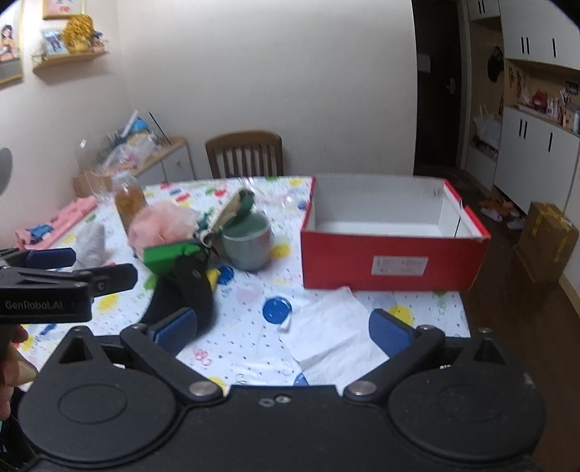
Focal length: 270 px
camera-to-spot at (215, 327) distance: 370 mm
farther from camera (the spot at (504, 181) vs the spot at (251, 241)): the spot at (504, 181)
further back: the spot at (497, 174) or the spot at (271, 251): the spot at (497, 174)
measured depth of the spot at (289, 131): 1331 mm
distance camera to the spot at (331, 205): 543 mm
Euclidean the spot at (271, 251)–the spot at (215, 327): 190 mm
